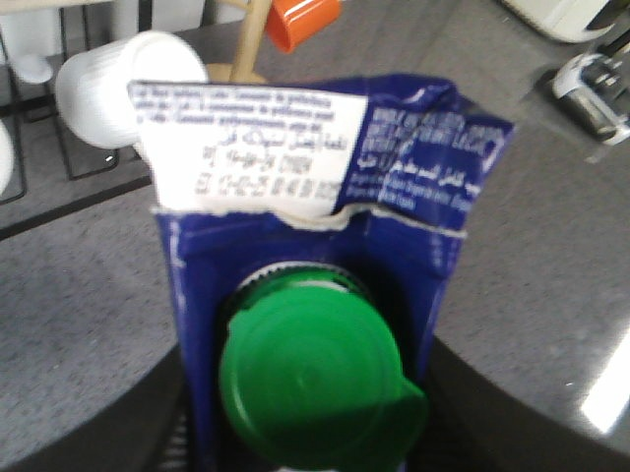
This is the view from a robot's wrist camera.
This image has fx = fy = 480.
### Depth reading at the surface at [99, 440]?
6.4 cm

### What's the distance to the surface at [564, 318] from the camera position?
54.2 cm

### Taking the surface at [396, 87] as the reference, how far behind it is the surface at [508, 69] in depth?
72.5 cm

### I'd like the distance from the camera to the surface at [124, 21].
52.3 cm

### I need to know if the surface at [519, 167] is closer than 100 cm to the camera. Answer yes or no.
yes

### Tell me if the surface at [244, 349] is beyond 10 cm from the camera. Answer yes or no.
no

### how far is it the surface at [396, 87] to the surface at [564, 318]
55.6 cm

